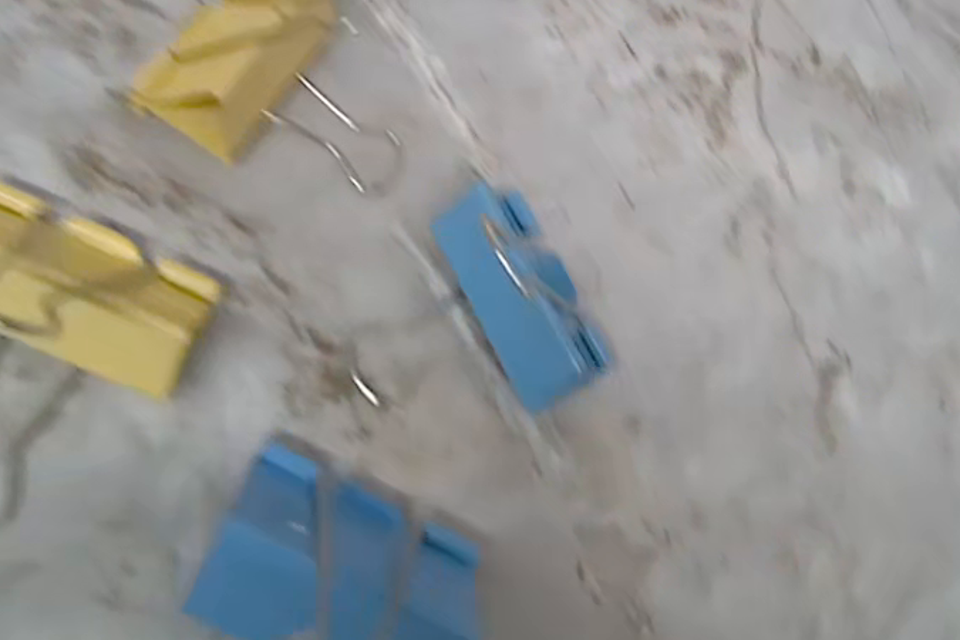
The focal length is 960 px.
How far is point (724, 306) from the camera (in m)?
0.277
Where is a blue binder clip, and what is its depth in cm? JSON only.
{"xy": [518, 290], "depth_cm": 22.4}
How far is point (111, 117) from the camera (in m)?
0.218
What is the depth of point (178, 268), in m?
0.203
